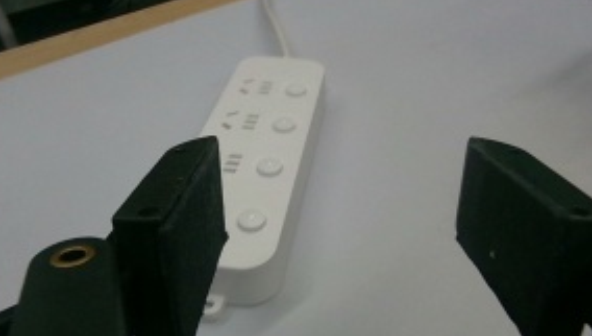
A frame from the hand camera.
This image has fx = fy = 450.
- In this photo, does the spot at (520, 291) lie less than 50 millimetres from the point the shot was taken from?
- Nope
- For this photo, is the spot at (349, 57) or the spot at (307, 155) closer to the camera? Answer in a sentence.
- The spot at (349, 57) and the spot at (307, 155) differ in depth, and the closer of them is the spot at (307, 155).
- Please tell me the depth of the spot at (434, 305) as seen from the camera. Use millimeters. Answer in a sentence.
- The distance between the lens and the spot at (434, 305) is 226 millimetres.
- depth from camera for the spot at (313, 49)
Use millimeters. Answer in a sentence.
- The scene depth at the spot at (313, 49) is 446 millimetres.
- Identify the one closer to the camera: the spot at (395, 80) or the spot at (84, 232). Answer in a sentence.
- Between the spot at (395, 80) and the spot at (84, 232), the one more in the foreground is the spot at (84, 232).
- Report the point-to-point distance between the spot at (313, 49) and the spot at (307, 155). Use millimeters. Answer in a sentence.
- The straight-line distance between the spot at (313, 49) and the spot at (307, 155) is 187 millimetres.
